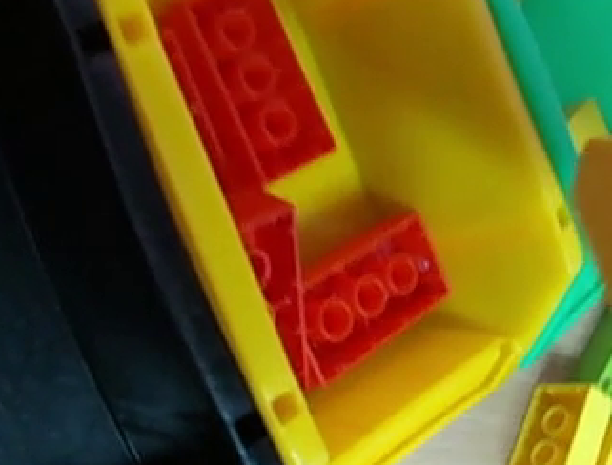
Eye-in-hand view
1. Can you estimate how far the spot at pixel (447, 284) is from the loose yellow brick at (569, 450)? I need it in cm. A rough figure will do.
~9 cm.
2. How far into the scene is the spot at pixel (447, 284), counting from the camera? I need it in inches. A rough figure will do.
~11 in.
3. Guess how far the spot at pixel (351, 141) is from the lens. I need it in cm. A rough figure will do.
~29 cm.
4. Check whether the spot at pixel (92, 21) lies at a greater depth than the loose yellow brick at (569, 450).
No.
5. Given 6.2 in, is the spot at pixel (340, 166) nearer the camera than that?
No.
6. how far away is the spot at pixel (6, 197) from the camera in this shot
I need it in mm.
~221 mm.
